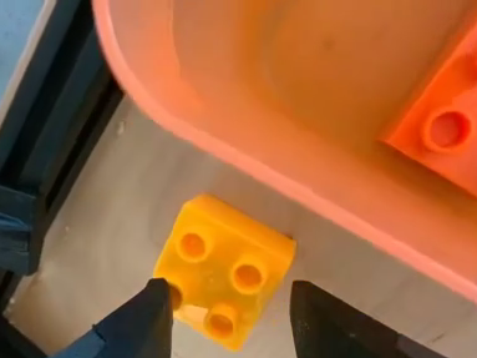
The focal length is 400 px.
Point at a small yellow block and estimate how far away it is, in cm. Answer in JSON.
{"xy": [224, 267], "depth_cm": 10.3}
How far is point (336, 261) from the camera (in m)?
0.113
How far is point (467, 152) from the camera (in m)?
0.079
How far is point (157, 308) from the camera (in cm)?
8.5
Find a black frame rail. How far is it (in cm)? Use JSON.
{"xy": [59, 110], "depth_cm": 11.4}
